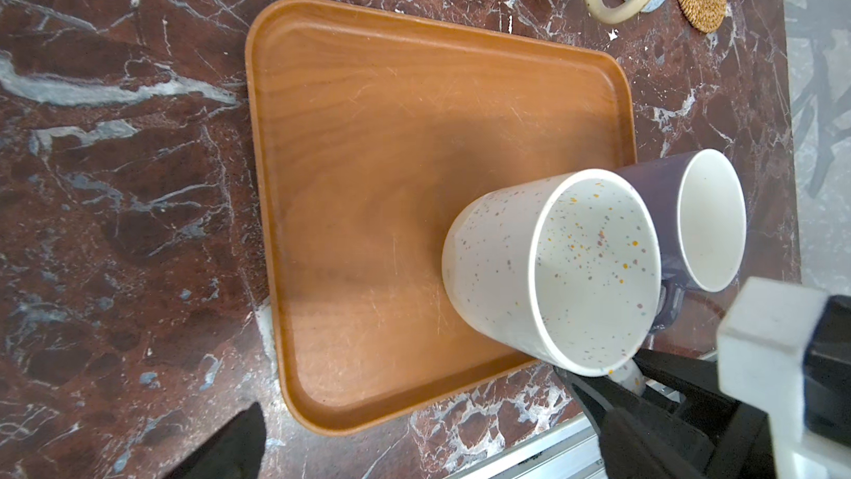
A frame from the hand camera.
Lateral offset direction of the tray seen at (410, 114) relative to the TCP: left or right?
left

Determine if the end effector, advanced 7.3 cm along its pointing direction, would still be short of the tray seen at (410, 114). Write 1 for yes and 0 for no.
1

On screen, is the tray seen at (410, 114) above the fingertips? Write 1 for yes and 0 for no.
1

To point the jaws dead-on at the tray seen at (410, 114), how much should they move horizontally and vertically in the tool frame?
1.1 cm left, then 4.8 cm up

